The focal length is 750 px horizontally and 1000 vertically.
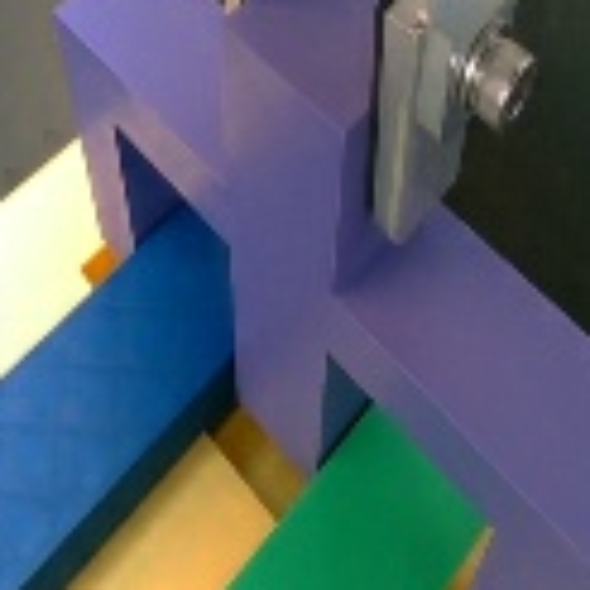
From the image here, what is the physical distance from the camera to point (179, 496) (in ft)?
0.710

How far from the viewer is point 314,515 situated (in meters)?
0.189

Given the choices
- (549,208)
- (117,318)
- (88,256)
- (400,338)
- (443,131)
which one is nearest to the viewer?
(443,131)

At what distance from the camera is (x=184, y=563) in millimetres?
209

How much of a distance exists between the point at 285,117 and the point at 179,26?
0.214 ft

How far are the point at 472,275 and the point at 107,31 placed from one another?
0.101 m

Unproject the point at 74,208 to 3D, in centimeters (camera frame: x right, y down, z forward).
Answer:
(-7.6, -2.2, 25.9)

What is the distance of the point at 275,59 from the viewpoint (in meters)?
0.132

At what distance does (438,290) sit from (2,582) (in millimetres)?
114

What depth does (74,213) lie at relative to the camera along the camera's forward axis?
0.845ft

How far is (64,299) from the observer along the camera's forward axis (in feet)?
0.799

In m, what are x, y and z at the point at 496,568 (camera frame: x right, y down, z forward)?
(0.041, 0.042, 0.154)

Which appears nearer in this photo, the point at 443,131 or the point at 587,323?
the point at 443,131

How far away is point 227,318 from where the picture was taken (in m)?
0.205

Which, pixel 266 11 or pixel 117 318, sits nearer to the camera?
pixel 266 11

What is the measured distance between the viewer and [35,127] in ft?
1.128

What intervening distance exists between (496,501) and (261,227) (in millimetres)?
63

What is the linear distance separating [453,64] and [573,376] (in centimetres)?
6.0

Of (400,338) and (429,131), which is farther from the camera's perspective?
(400,338)

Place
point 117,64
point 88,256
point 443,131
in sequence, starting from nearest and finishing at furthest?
point 443,131
point 117,64
point 88,256

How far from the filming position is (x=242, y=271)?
6.87 inches

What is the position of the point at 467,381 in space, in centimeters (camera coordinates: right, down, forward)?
(3.3, 1.3, 14.5)

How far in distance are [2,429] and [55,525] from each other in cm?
2.6
